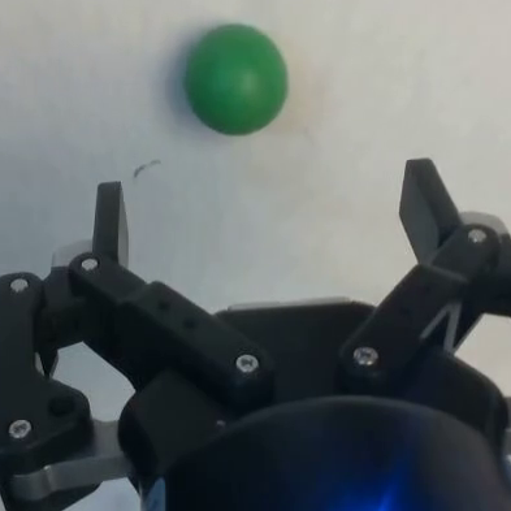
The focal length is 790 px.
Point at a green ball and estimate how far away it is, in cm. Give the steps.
Location: (237, 78)
Edge pixels: (235, 24), (235, 134)
Apparent size = 134 - 24 = 110 px
Real size ≈ 4.4 cm
Depth = focal length * real size / apparent size = 790 * 4.4 / 110 = 31.6 cm
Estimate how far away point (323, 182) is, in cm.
38.4
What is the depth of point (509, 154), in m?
0.371
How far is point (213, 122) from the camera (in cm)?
33.0
